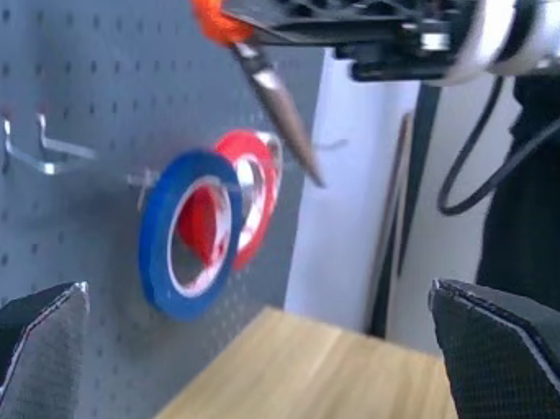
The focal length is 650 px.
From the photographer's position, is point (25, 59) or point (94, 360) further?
point (94, 360)

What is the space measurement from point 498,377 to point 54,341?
0.060m

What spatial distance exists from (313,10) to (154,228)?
0.643 ft

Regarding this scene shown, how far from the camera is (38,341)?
0.080 meters

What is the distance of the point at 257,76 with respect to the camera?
0.283 m

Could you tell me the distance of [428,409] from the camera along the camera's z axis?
62.3cm

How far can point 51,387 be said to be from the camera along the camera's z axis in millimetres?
83

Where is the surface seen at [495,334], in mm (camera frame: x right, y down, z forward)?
(28, 17, 89)

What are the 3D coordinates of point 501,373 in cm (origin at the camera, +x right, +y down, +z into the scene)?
(2.8, 2.1, 8.6)

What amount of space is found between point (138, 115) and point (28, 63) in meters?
0.106

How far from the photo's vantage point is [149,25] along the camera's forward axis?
1.285 feet

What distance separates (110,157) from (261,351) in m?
0.356

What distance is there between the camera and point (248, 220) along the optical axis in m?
0.536

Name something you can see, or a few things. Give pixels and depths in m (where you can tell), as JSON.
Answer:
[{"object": "red roll", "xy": [249, 182], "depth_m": 0.536}, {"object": "blue tape", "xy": [180, 231]}]

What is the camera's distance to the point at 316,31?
0.256 metres

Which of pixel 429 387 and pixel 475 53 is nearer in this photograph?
pixel 475 53

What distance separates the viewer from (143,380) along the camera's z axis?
19.36 inches

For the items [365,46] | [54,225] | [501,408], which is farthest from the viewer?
[54,225]
